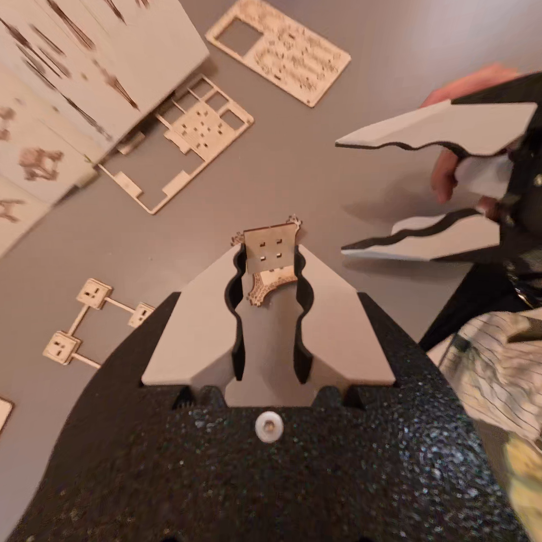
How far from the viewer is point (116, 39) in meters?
0.22

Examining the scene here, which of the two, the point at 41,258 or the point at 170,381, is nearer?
the point at 170,381

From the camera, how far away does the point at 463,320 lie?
290mm

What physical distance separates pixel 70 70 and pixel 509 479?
0.53 metres

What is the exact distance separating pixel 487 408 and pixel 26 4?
543 mm

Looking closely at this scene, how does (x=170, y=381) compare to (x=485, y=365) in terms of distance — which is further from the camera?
(x=485, y=365)

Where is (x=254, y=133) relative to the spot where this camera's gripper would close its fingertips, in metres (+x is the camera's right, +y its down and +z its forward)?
(-0.020, -0.150, 0.120)

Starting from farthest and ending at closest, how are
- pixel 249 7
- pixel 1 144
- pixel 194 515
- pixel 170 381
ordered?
pixel 249 7 → pixel 1 144 → pixel 170 381 → pixel 194 515

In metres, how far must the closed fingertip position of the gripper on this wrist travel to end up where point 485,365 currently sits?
0.25

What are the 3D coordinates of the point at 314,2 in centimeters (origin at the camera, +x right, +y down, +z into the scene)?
(5.9, -35.9, 30.4)

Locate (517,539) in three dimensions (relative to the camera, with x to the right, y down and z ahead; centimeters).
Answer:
(4.2, 4.6, 3.9)

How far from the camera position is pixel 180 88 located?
279 millimetres

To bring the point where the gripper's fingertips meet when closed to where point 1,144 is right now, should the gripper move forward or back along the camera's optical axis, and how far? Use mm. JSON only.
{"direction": "forward", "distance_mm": 60}

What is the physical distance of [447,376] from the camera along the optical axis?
244 mm

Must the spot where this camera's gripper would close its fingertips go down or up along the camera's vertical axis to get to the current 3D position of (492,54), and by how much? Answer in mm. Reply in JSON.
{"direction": "up", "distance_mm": 271}

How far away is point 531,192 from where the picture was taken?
136mm

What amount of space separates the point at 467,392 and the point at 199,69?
474mm

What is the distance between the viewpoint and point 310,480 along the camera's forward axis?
0.140ft

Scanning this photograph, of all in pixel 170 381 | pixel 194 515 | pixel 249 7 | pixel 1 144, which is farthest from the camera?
pixel 249 7

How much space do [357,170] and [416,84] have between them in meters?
0.14

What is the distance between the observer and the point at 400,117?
0.14 meters

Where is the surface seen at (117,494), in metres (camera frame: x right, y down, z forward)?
(-0.028, 0.040, 0.041)

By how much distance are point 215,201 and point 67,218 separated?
0.16 meters

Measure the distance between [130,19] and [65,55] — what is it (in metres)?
0.07

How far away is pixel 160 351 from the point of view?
0.07 m

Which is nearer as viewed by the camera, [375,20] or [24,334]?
[24,334]

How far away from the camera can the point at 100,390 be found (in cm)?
6.0
